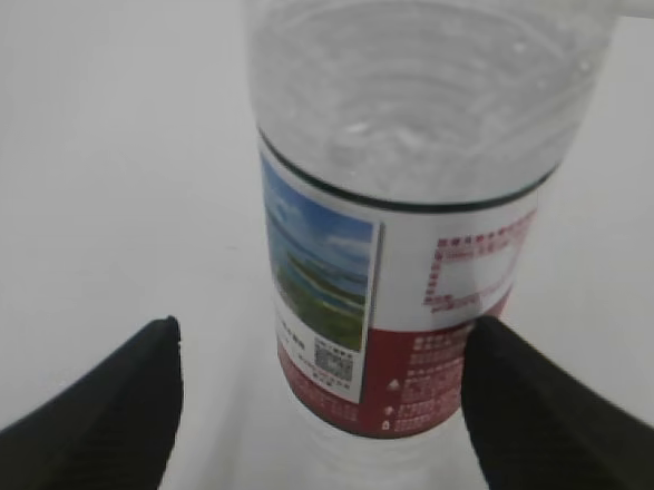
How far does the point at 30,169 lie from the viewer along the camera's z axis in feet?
0.935

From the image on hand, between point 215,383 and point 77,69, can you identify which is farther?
point 77,69

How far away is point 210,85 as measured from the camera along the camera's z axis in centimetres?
33.9

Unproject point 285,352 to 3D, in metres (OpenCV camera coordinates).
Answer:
(-0.011, 0.030, 0.152)

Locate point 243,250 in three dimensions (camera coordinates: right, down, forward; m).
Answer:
(-0.038, 0.002, 0.247)

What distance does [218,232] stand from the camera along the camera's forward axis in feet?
0.836

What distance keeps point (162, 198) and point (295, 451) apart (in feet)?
0.469

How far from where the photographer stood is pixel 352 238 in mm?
99

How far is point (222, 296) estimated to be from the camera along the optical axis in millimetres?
230

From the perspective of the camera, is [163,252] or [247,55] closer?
[163,252]

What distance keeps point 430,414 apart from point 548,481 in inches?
2.63

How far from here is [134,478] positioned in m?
0.094

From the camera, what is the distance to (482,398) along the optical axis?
11.0 cm

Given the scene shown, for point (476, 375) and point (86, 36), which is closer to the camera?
point (476, 375)

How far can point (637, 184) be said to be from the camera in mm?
275

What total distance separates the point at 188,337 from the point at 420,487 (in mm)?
101

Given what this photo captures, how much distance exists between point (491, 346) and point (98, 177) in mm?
236
